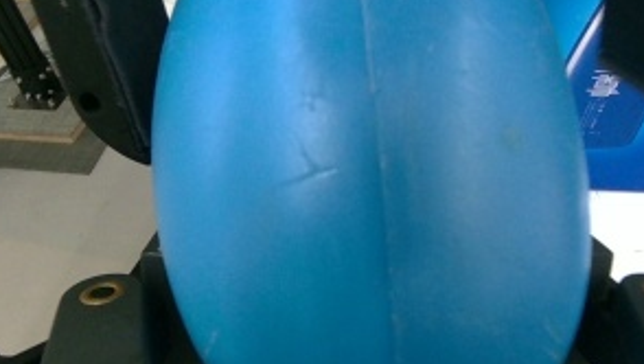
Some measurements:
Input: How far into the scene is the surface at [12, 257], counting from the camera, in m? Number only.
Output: 1.144
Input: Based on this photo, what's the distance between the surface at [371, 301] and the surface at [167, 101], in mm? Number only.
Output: 40
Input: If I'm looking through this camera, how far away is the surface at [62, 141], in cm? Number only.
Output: 141.5
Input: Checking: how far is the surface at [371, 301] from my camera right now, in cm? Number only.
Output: 5.8
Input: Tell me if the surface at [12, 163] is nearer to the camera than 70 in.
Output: yes
